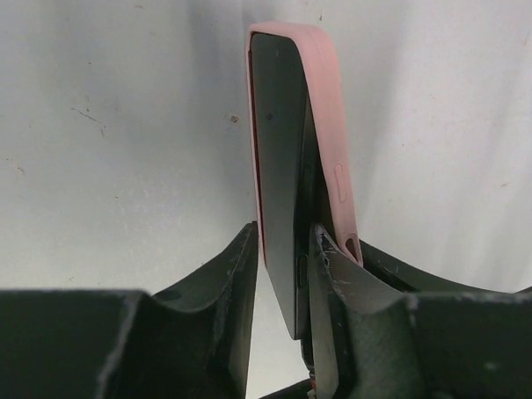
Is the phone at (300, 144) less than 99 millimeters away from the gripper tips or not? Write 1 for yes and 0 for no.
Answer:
1
